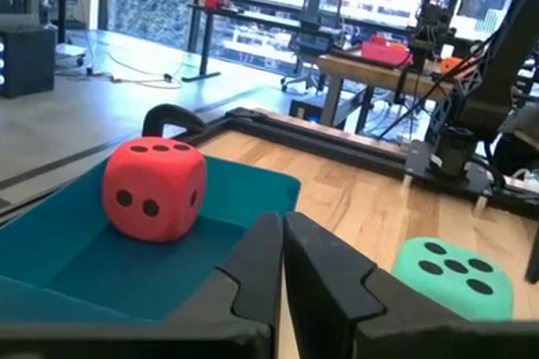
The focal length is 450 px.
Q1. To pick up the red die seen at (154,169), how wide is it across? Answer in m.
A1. I'd put it at 0.098 meters.

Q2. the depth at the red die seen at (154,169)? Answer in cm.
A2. Approximately 39.6 centimeters.

